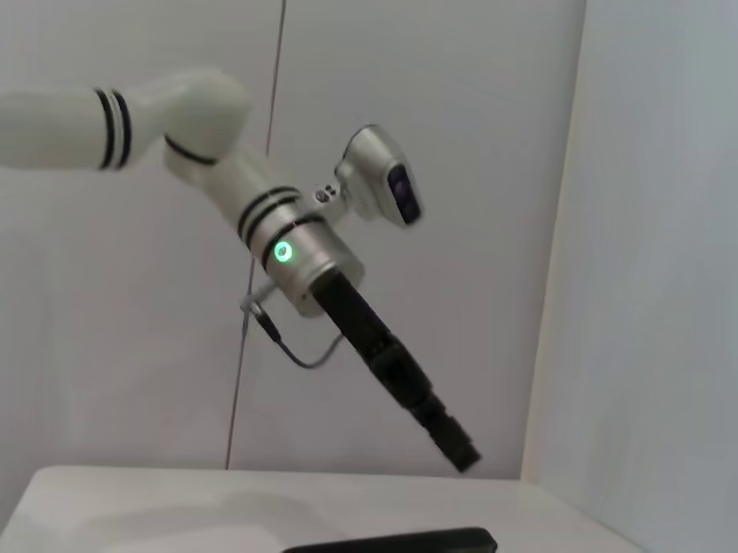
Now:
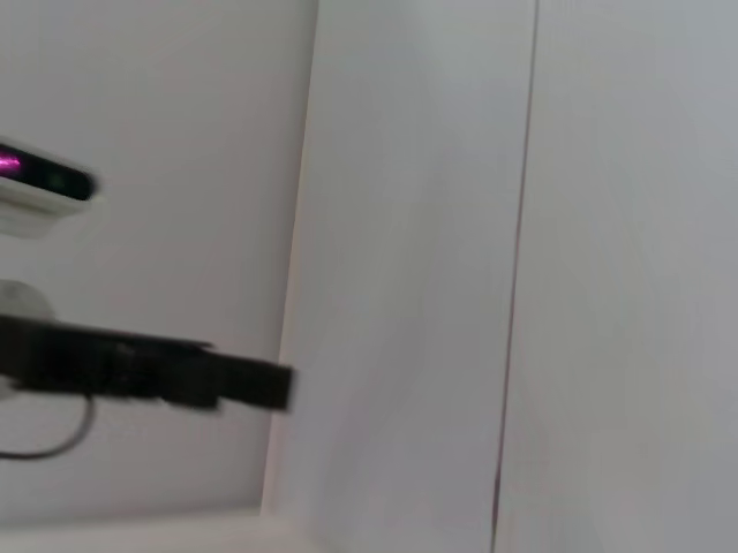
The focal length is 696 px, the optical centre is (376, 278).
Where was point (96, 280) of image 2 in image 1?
[382, 238]
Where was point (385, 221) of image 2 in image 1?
[675, 177]
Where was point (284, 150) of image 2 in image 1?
[554, 113]
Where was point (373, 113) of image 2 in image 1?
[660, 65]
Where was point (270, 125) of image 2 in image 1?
[541, 88]
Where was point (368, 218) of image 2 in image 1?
[653, 175]
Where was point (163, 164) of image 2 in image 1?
[441, 129]
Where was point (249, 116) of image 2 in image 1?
[522, 80]
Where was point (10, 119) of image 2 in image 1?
[317, 91]
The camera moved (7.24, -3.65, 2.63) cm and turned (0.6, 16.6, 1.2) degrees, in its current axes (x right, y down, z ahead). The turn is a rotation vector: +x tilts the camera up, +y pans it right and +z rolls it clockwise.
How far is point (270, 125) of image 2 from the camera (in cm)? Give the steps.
In image 1: (541, 88)
Lens distortion: small
Without the rotation = (541, 88) rotated by (-0.6, -16.6, -1.2) degrees = (332, 99)
Parallax in x = 332 − 270 = 62 px
Pixels from centre = 332 − 376 = -44 px
Depth = (focal length × move right − pixels from centre × move ahead) ÷ parallax = (696 × 7.24 − (-44) × 2.63) ÷ 62 = (5039.04 − (-115.72)) ÷ 62 = 5154.76 ÷ 62 = 83.1 cm
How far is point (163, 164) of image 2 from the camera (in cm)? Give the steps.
In image 1: (441, 129)
Lens distortion: small
Without the rotation = (441, 129) rotated by (-0.6, -16.6, -1.2) degrees = (234, 135)
Parallax in x = 234 − 163 = 71 px
Pixels from centre = 234 − 376 = -142 px
Depth = (focal length × move right − pixels from centre × move ahead) ÷ parallax = (696 × 7.24 − (-142) × 2.63) ÷ 71 = (5039.04 − (-373.46)) ÷ 71 = 5412.5 ÷ 71 = 76.2 cm
